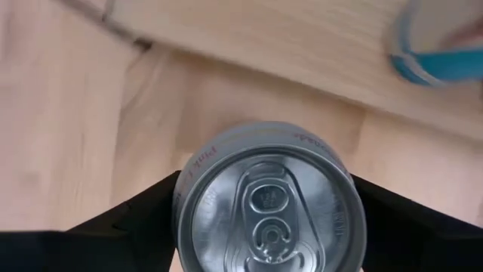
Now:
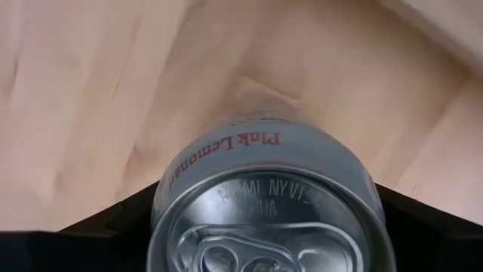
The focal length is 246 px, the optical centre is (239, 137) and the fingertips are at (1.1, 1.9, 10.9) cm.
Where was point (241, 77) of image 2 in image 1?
[178, 149]
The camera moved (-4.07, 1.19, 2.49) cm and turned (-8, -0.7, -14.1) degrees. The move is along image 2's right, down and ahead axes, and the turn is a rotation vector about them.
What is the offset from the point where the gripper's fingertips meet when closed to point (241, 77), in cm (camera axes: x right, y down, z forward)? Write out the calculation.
Same point in image 1: (178, 149)
Lens distortion: small
Corrected for the turn = (178, 149) rotated by (8, 0.7, 14.1) degrees = (184, 100)
Disparity in x = 184 − 241 = -57 px
Pixels from centre = 184 − 239 = -55 px
Depth = (focal length × move right − pixels from centre × move ahead) / disparity = (246 × (-4.07) − (-55) × 2.49) / (-57) = (-1001.22 − (-136.95)) / (-57) = -864.27 / (-57) = 15.2 cm
Right of the camera = (x − centre x) × depth / focal length = (241 − 239) × 15.2 / 246 = 0.1 cm
Down from the camera = (y − centre y) × depth / focal length = (77 − 137) × 15.2 / 246 = -3.7 cm
Offset = (right, down, depth) − fingertips = (0.1, -3.7, 15.2) − (1.1, 1.9, 10.9) = (-1.0, -5.6, 4.3) cm
Between the fingers? no
